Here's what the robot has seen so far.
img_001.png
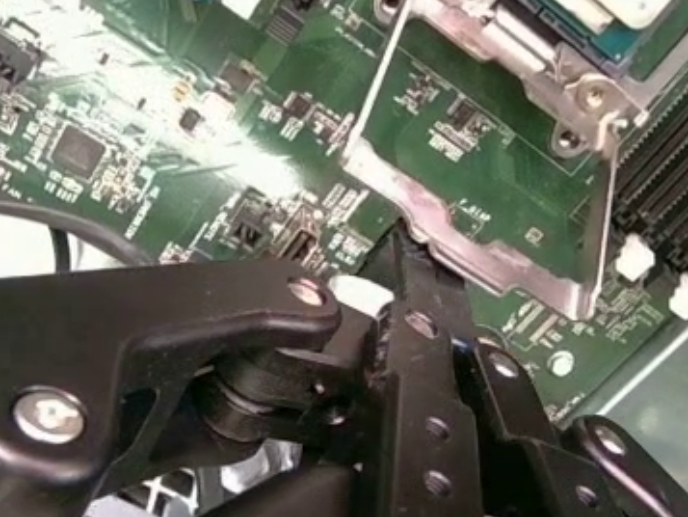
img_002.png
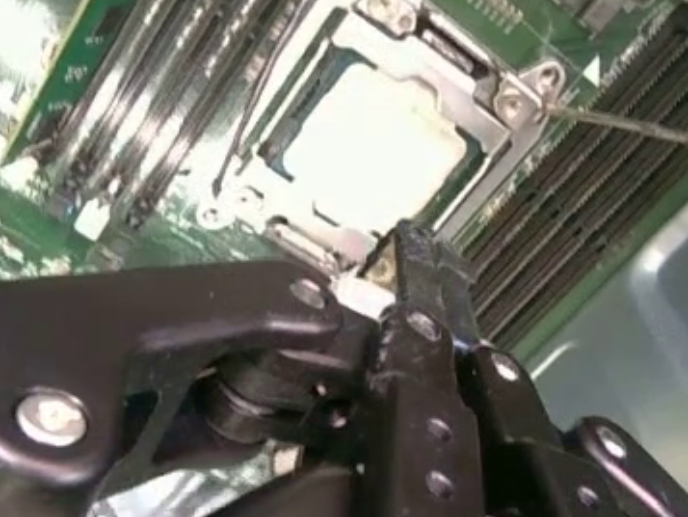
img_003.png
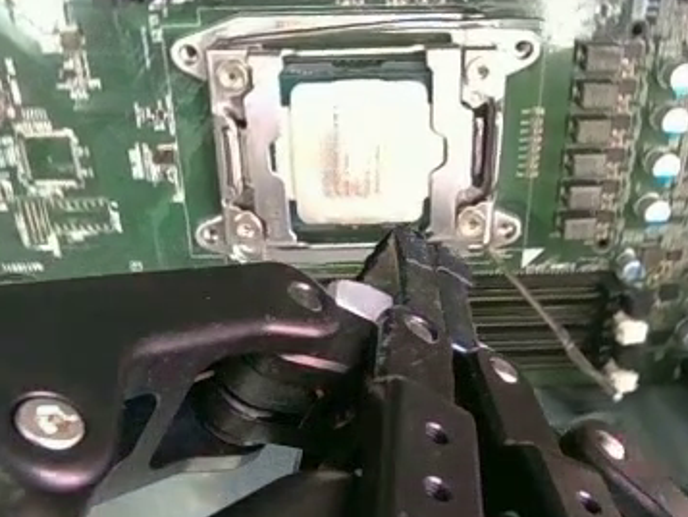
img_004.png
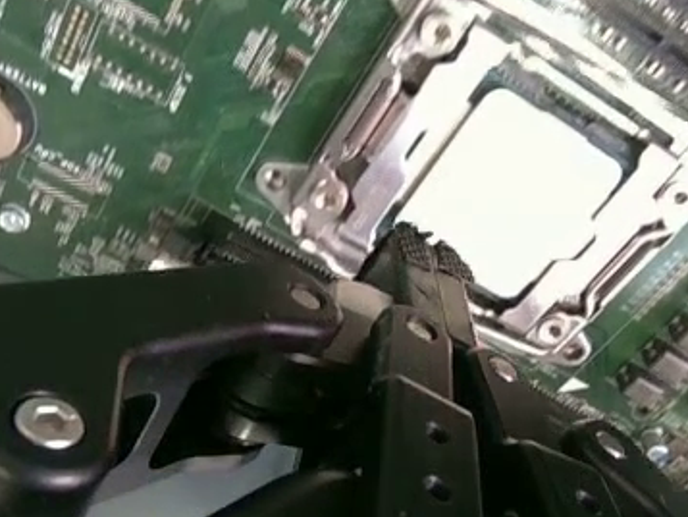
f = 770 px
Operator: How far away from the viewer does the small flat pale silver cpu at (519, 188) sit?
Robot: 17.8 cm
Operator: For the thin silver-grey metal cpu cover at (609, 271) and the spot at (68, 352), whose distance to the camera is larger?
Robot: The thin silver-grey metal cpu cover at (609, 271)
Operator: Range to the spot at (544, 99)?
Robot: 17.1 cm
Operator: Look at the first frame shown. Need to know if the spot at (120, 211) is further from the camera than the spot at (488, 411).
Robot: Yes
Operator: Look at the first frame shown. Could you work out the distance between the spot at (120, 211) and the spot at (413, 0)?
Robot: 9.2 cm
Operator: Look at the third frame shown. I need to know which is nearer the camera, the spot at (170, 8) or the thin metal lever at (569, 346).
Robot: The spot at (170, 8)
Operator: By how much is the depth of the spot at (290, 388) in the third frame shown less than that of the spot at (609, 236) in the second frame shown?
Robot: 13.5 cm
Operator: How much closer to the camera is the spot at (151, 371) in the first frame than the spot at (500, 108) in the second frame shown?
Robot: 13.2 cm
